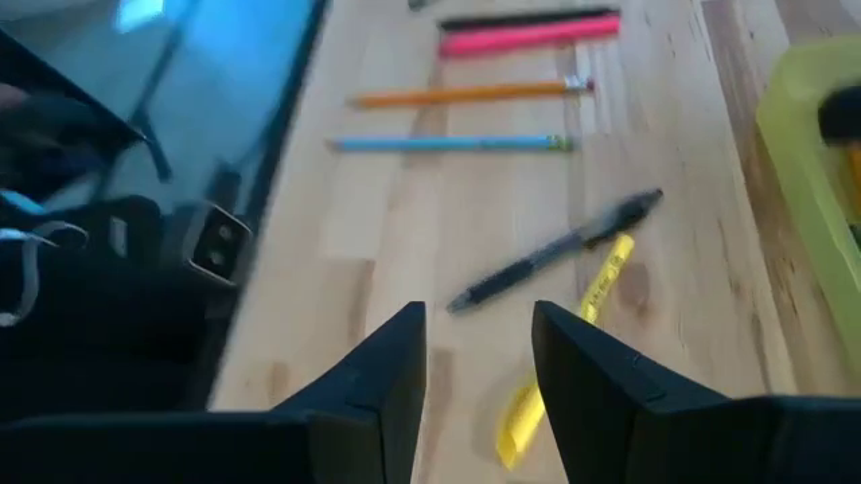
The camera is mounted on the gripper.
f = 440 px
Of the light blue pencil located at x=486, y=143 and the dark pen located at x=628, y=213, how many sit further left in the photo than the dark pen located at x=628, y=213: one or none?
One

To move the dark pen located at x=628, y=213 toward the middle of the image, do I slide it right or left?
Left

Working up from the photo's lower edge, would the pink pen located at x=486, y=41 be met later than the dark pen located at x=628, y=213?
Yes

